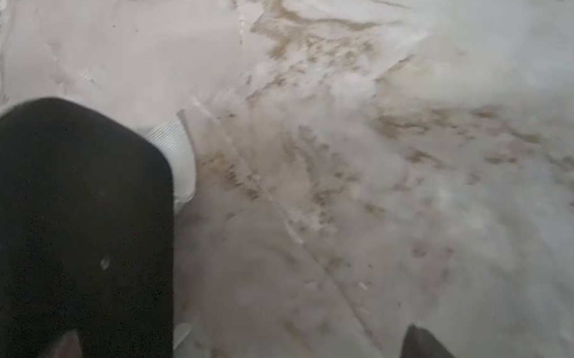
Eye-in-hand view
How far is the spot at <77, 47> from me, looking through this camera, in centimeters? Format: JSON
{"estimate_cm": 24.0}
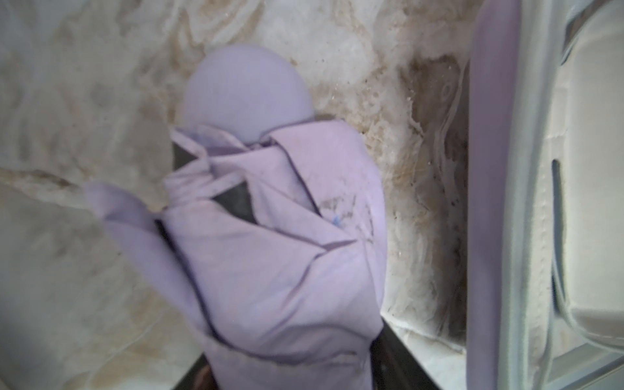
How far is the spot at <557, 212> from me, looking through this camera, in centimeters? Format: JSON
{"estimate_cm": 13.6}
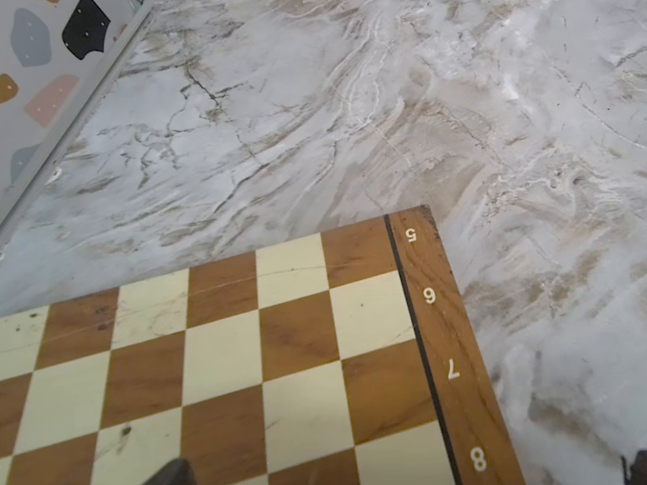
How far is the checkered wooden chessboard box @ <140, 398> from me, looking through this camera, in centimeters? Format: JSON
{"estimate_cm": 15.6}
